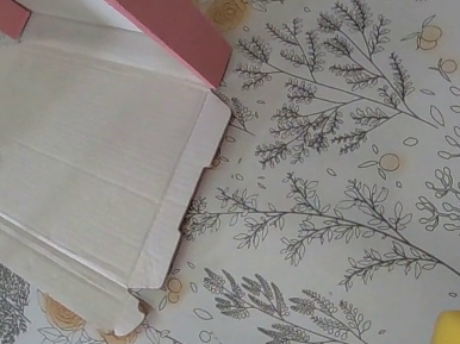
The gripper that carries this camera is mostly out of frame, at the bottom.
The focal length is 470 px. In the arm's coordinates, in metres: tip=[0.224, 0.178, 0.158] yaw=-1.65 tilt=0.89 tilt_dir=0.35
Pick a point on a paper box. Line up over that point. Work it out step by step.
Paper box: at (81, 147)
Going straight down, the gripper lands at: (342, 329)
Error right in the picture ≈ -0.160 m
Error up in the picture ≈ 0.120 m
Picture right, in the arm's axes = (cos(yaw), sin(yaw)) = (cos(-1.65), sin(-1.65)) = (-0.079, -0.997)
Picture up, in the arm's axes = (-sin(yaw), cos(yaw)) = (0.997, -0.079)
Move = error right × picture right + error up × picture up = -0.160 × (-0.079, -0.997) + 0.120 × (0.997, -0.079) = (0.132, 0.150) m
New position = tip + move = (0.224, 0.178) + (0.132, 0.150) = (0.356, 0.328) m
Distance to move = √(0.132² + 0.150²) = 0.200 m
Lined up already (within 0.02 m)? 0.200 ≥ 0.02, so no
